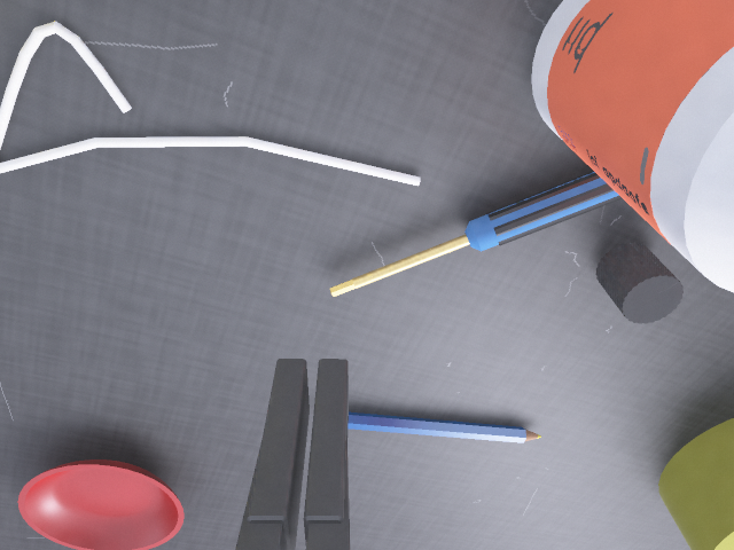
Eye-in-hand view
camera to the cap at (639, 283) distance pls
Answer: approx. 19.9cm
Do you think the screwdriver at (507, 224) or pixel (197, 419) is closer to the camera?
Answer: the screwdriver at (507, 224)
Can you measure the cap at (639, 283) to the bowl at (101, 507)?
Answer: approx. 28.8cm
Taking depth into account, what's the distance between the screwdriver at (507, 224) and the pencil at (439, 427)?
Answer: approx. 12.0cm
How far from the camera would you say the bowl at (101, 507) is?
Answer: approx. 28.7cm
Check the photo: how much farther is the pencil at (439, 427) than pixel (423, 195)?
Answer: approx. 6.7cm
